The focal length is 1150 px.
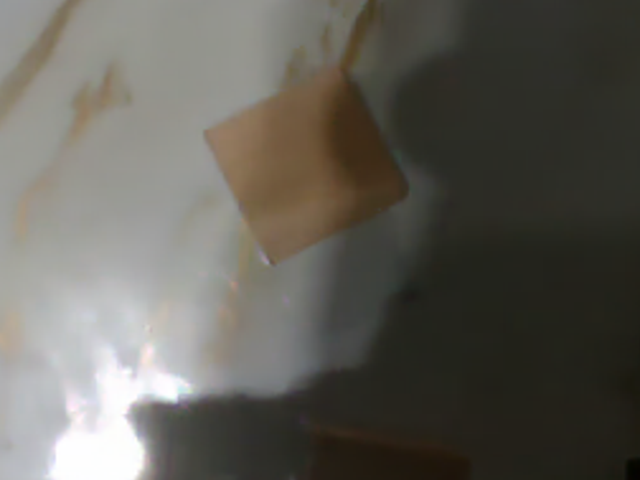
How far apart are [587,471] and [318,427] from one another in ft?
0.197

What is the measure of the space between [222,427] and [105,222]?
0.051 m

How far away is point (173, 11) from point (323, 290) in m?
0.070

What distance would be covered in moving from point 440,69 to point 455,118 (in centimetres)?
1.1

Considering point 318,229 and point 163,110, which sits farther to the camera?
point 163,110

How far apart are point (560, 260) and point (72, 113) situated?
0.111 meters

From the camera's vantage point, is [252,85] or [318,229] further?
[252,85]

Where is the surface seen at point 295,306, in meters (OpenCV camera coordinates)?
(-0.005, 0.014, 0.250)

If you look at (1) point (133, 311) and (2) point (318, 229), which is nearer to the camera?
(2) point (318, 229)

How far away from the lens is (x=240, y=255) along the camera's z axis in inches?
9.81

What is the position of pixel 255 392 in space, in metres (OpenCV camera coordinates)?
(-0.014, 0.033, 0.248)

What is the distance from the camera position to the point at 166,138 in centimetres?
24.9

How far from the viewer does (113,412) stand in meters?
0.246

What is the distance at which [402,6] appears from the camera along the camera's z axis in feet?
0.834

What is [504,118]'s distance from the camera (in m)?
0.255

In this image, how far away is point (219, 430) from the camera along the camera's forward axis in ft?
0.812

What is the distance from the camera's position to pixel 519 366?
0.830 feet

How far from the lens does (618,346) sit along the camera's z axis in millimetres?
255

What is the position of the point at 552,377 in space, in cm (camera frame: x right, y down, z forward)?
(5.0, 3.0, 25.3)

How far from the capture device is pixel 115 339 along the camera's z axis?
0.809ft

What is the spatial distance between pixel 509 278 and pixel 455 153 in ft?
0.097
